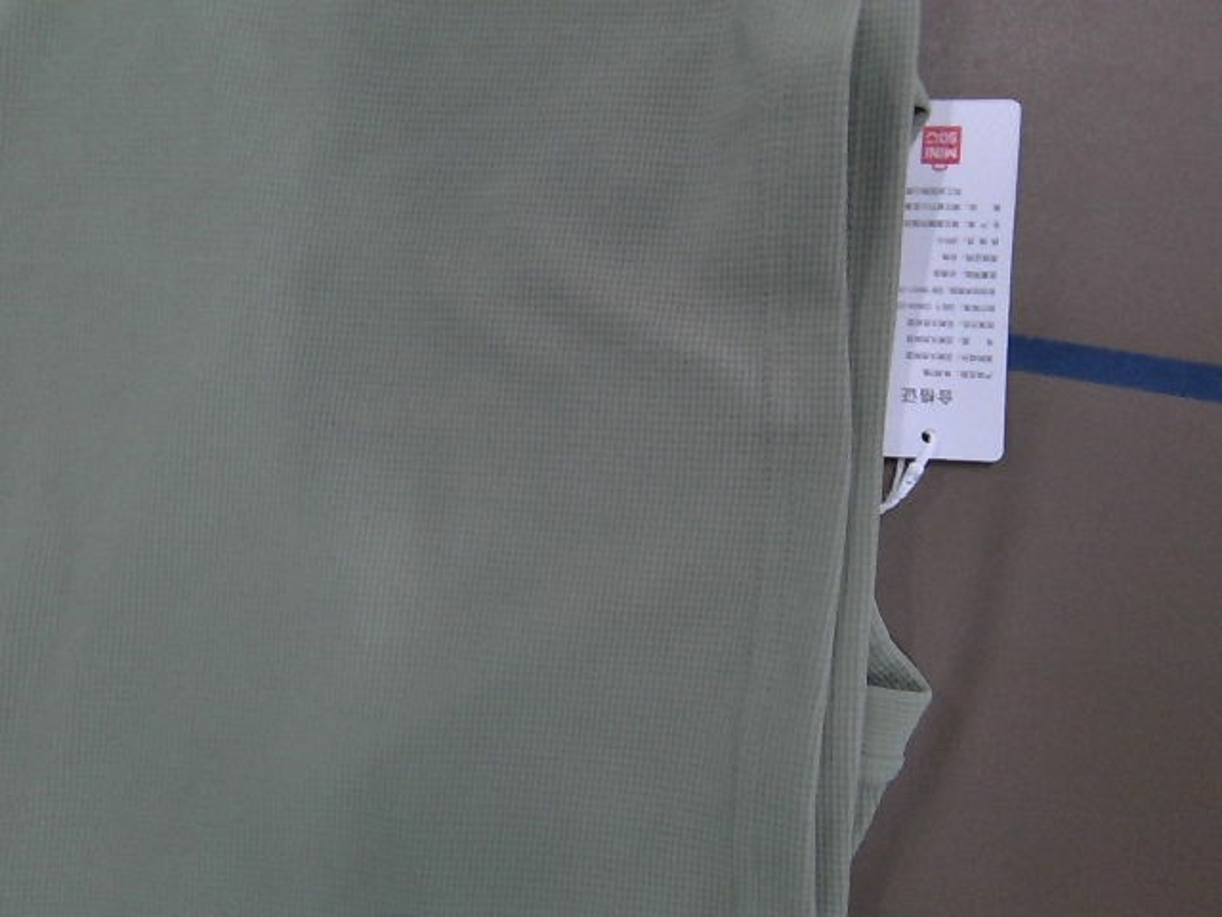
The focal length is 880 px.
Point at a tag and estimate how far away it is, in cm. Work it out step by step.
Location: (951, 316)
Edges: (943, 459), (961, 101)
Span in pixels = √((961 - 943)² + (459 - 101)²) = 358 px
Actual span ≈ 10.1 cm
Distance = focal length · actual span / span in pixels = 880 · 10.1 / 358 = 24.8 cm
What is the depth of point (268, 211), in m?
0.26
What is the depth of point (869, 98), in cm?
24.2
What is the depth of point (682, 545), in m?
0.25
